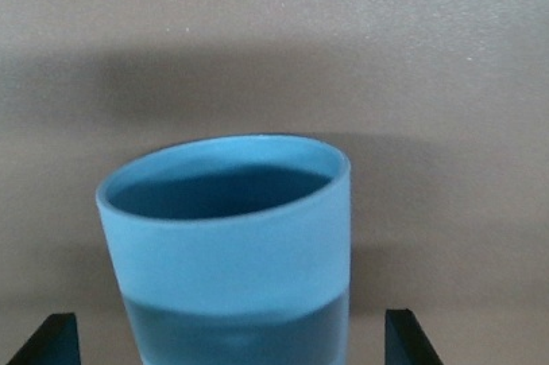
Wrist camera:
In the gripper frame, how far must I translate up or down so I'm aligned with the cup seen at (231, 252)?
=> Move 34 millimeters up.
